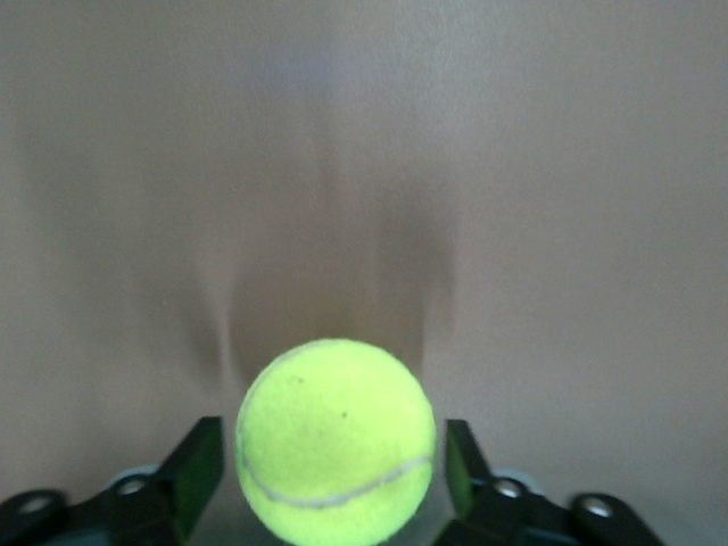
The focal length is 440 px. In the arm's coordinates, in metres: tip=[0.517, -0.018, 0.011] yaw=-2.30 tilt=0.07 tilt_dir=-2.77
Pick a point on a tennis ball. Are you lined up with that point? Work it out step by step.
Tennis ball: pixel (337, 437)
Going straight down, the gripper lands at: (337, 435)
Offset right in the image ≈ 0.000 m
Offset up in the image ≈ 0.019 m
Image right, in the arm's axes = (cos(yaw), sin(yaw)) = (cos(-2.30), sin(-2.30)) = (-0.666, -0.746)
Image up, in the arm's axes = (-sin(yaw), cos(yaw)) = (0.746, -0.666)
Move = offset right * image right + offset up * image up = 0.000 * (-0.666, -0.746) + 0.019 * (0.746, -0.666) = (0.014, -0.013) m
New position = tip + move = (0.517, -0.018) + (0.014, -0.013) = (0.531, -0.031) m
Distance to move = sqrt(0.014^2 + (-0.013)^2) = 0.019 m
Lined up (within 0.02 m)? 0.019 < 0.02, so yes
